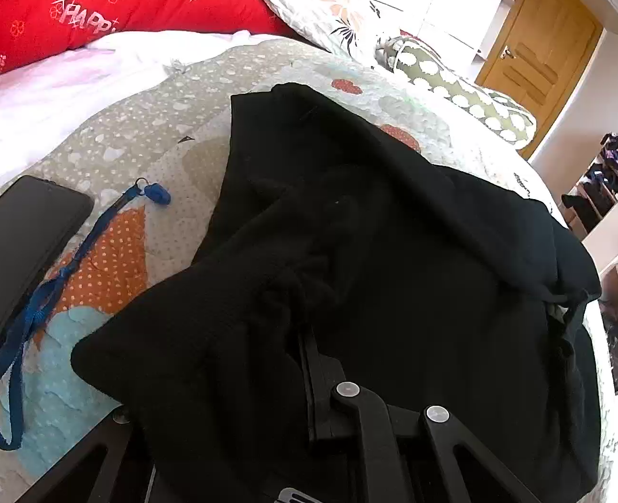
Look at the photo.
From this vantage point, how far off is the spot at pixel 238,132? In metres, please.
The spot at pixel 238,132 sits about 0.211 metres away.
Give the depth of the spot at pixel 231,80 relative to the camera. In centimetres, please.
30.8 centimetres.
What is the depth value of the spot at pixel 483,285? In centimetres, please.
Roughly 18.6 centimetres.
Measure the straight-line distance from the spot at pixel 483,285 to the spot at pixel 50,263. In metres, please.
I'd say 0.275 metres.
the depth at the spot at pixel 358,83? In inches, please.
It's 15.7 inches away.
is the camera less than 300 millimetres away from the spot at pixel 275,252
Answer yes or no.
yes
